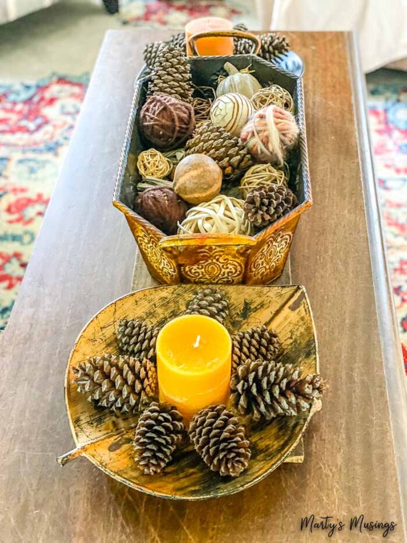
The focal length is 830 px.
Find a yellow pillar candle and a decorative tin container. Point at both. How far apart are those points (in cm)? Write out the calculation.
Yellow pillar candle: at (193, 363), depth ≈ 86.1 cm
Decorative tin container: at (219, 246), depth ≈ 97.2 cm
Offset in the image plane ≈ 12.7 cm
Depth offset = 97.2 - 86.1 = 11.1 cm
Distance = sqrt(offset in the image plane^2 + depth offset^2) = sqrt(12.7^2 + 11.1^2) = 16.9 cm
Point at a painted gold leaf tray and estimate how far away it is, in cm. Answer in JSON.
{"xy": [186, 463], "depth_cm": 87.2}
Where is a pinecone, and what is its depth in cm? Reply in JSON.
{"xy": [272, 389], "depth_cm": 88.2}
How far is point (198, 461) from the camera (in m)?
0.871
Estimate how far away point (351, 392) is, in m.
0.985
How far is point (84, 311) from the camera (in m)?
1.087
